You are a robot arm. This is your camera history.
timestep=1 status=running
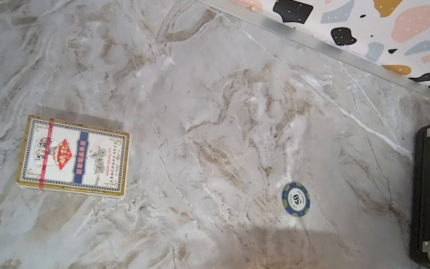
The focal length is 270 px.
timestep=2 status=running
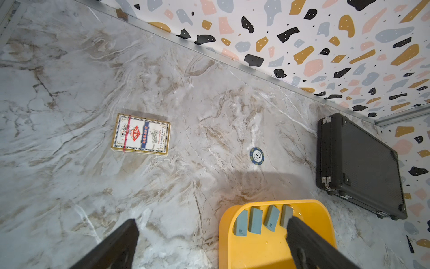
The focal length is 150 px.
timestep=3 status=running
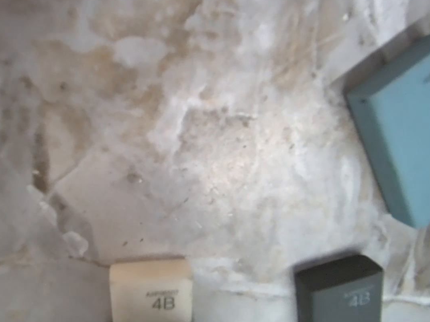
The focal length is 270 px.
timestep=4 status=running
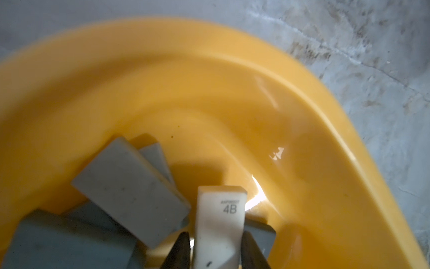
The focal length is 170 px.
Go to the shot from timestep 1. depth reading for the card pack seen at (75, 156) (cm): 23.6
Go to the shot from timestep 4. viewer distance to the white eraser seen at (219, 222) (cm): 8.1
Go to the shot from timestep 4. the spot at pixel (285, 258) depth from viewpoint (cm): 10.9
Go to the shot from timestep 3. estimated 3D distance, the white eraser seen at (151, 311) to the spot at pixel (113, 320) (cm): 1.1
